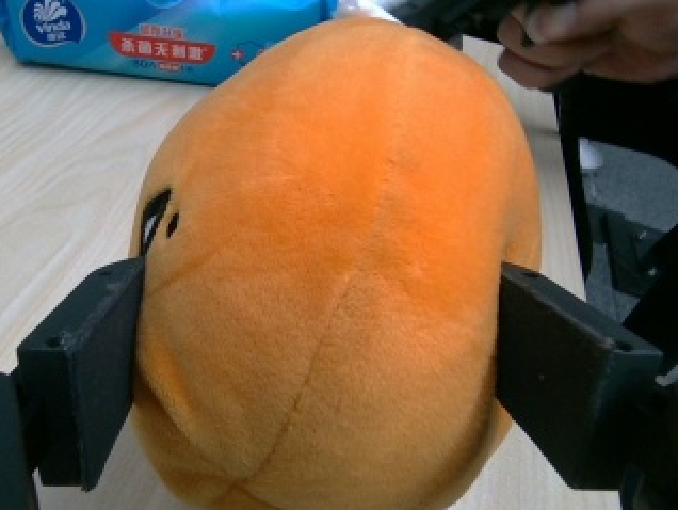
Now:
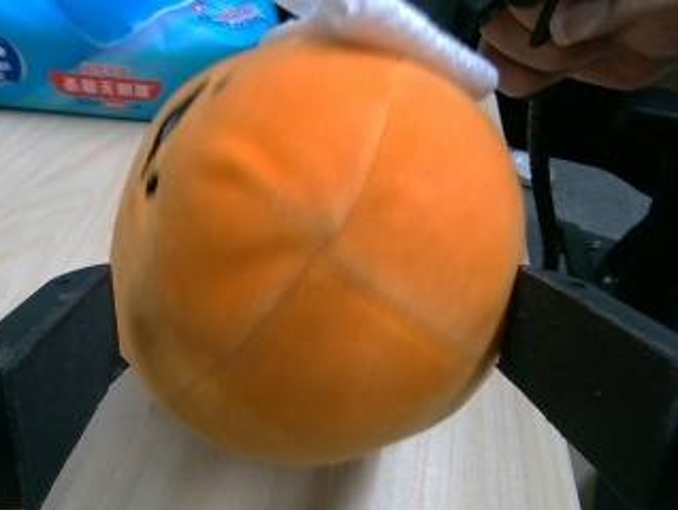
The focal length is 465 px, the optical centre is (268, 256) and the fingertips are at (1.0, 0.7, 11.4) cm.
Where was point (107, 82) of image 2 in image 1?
[163, 43]
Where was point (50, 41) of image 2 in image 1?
[110, 2]
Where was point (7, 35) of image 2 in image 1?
out of view
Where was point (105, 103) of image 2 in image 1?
[159, 65]
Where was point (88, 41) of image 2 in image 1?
[147, 3]
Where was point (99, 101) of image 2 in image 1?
[153, 62]
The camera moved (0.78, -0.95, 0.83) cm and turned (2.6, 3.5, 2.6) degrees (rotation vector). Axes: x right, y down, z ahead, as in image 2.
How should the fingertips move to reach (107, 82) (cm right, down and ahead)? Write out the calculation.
Same point in image 1: (163, 43)
Lens distortion: small
With the camera's turn undone = (163, 43) rotated by (-2.6, -3.5, -2.6) degrees = (126, 70)
Shift in x = 126 - 107 = 19 px
Pixels from centre = 126 - 268 = -142 px
Depth = (focal length · move right - pixels from centre · move ahead) / shift = (465 · 0.78 - (-142) · 0.83) / 19 = (362.7 - (-117.86)) / 19 = 480.56 / 19 = 25.3 cm
Right of the camera = (x - centre x) · depth / focal length = (107 - 268) · 25.3 / 465 = -8.8 cm
Down from the camera = (y - centre y) · depth / focal length = (82 - 256) · 25.3 / 465 = -9.5 cm
From the fingertips = (right, down, depth) - fingertips = (-8.8, -9.5, 25.3) - (1.0, 0.7, 11.4) = (-9.8, -10.2, 13.9) cm
Would closing now pinch that exact spot? no
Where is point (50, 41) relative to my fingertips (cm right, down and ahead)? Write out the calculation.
Same point in image 1: (110, 2)
Lens distortion: small
With the camera's turn undone = (110, 2) rotated by (-2.6, -3.5, -2.6) degrees = (71, 31)
Shift in x = 71 - 50 = 21 px
Pixels from centre = 71 - 268 = -197 px
Depth = (focal length · move right - pixels from centre · move ahead) / shift = (465 · 0.78 - (-197) · 0.83) / 21 = (362.7 - (-163.51)) / 21 = 526.21 / 21 = 25.1 cm
Right of the camera ≈ -11.9 cm
Down from the camera ≈ -11.7 cm
From the fingertips = (right, down, depth) - fingertips = (-11.9, -11.7, 25.1) - (1.0, 0.7, 11.4) = (-12.9, -12.4, 13.7) cm
Would closing now pinch that exact spot? no
